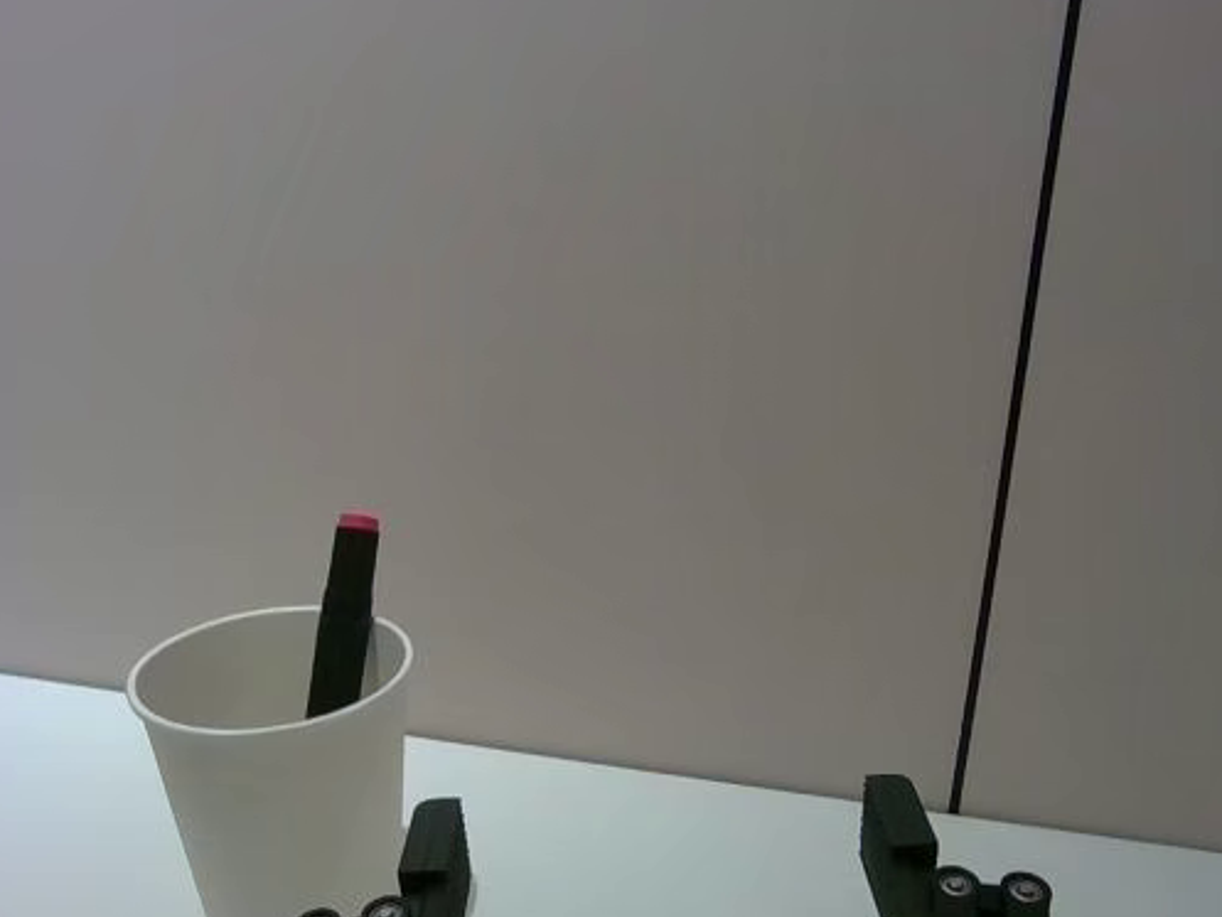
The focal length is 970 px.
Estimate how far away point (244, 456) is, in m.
0.459
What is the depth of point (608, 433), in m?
0.418
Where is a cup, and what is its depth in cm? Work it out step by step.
Location: (283, 797)
Endpoints: (181, 832), (401, 754)
Span in pixels = √((401 − 181)² + (832 − 754)²) = 233 px
Physical span ≈ 7.3 cm
Depth = focal length × physical span ÷ span in pixels = 970 × 7.3 ÷ 233 = 30.4 cm
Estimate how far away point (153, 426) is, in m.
0.463
